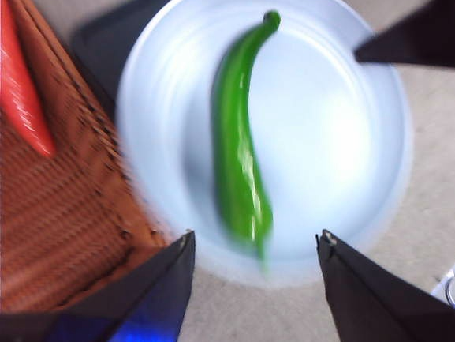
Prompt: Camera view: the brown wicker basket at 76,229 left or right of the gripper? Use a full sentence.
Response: For alignment with the brown wicker basket at 76,229, the direction of travel is left.

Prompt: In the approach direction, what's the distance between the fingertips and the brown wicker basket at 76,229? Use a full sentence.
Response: The forward distance from the fingertips along the gripper's axis to the brown wicker basket at 76,229 is 15.3 centimetres.

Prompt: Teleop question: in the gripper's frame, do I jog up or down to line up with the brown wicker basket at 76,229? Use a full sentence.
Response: In the gripper frame, pointing straight at the brown wicker basket at 76,229 requires the gripper to move down.

